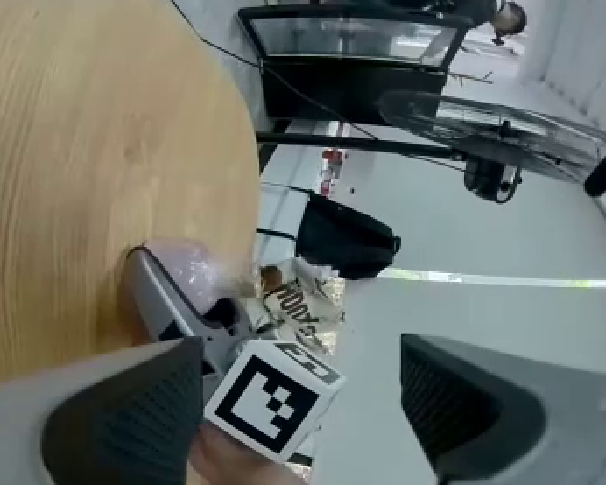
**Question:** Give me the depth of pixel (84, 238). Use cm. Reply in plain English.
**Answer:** Measured from the camera, pixel (84, 238) is 17.3 centimetres away.

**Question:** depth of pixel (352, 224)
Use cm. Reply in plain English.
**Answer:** The camera sees pixel (352, 224) at a depth of 128.9 centimetres.

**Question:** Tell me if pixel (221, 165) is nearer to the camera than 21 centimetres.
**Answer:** no

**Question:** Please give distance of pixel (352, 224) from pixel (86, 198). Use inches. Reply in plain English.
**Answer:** The direct distance between pixel (352, 224) and pixel (86, 198) works out to 47.0 inches.

